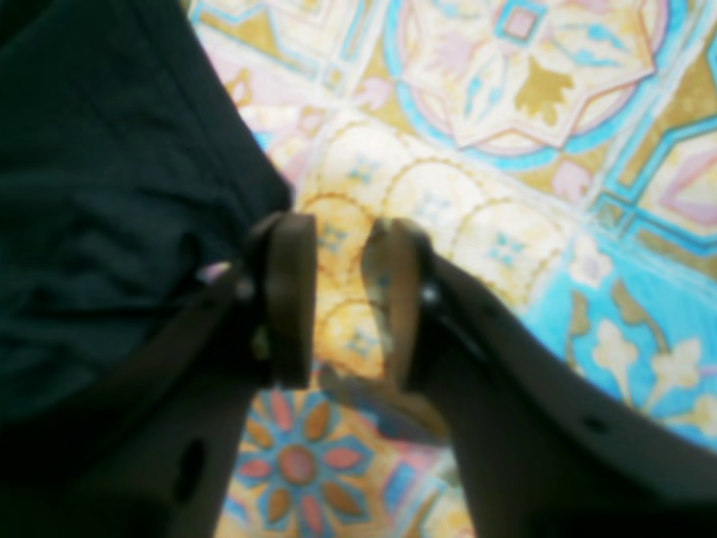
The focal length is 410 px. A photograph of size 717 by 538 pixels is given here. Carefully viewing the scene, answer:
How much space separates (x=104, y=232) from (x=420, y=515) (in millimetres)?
159

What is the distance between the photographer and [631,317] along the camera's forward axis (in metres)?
0.132

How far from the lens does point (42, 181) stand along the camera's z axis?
14.9 cm

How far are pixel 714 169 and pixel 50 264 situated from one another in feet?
0.738

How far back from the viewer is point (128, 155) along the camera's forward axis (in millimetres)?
148

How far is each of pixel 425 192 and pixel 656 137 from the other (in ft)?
0.231

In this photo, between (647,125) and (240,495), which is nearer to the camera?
(647,125)

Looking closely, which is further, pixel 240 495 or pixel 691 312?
pixel 240 495

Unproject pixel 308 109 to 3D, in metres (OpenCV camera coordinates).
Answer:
(-0.019, -0.059, 0.152)

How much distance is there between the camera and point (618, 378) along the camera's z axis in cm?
13.5

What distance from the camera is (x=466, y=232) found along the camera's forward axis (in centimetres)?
14.3

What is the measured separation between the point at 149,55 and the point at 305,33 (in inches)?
2.26

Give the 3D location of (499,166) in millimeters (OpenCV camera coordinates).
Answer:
(47, -34, 138)

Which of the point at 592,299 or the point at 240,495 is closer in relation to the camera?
the point at 592,299

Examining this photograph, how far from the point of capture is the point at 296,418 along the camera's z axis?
0.165m

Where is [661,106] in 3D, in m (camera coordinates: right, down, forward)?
(0.091, -0.049, 0.125)

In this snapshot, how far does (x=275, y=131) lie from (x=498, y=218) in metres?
0.086

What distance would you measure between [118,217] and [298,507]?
0.443 feet

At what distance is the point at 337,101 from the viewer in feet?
0.489

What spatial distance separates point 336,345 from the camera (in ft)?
0.520

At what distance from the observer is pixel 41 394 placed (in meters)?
0.148
